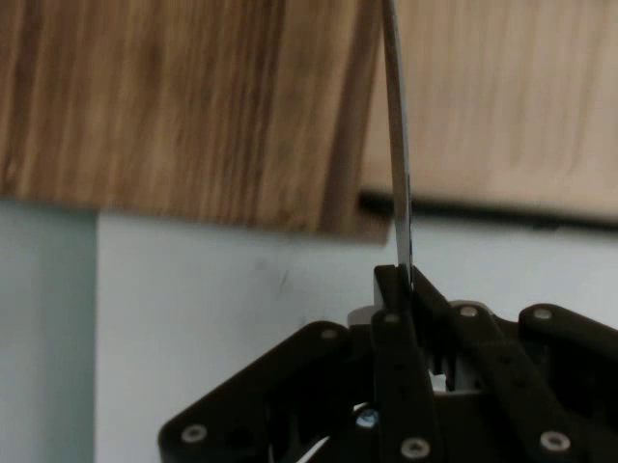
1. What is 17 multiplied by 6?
17 multiplied by 6 is 102.
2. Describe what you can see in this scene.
A black gripper with visible screws holds a thin, flat metallic strip or blade. Beyond it, a darker brown wooden board and a paler wooden piece lie over a white surface. The background is somewhat blurry.
3. is the surface at x=60, y=420 more distant from the lens than the surface at x=207, y=239
yes
4. The surface at x=264, y=316: less than 30 centimetres from camera?
no
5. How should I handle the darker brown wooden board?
Grip it firmly by an edge.
6. The point seen at x=192, y=106 is how far from the camera?
45.1 centimetres
7. What distance separates the surface at x=271, y=75 from the camera?
43.2 centimetres
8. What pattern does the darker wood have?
It has streaky wood grain with alternating dark and light brown lines.
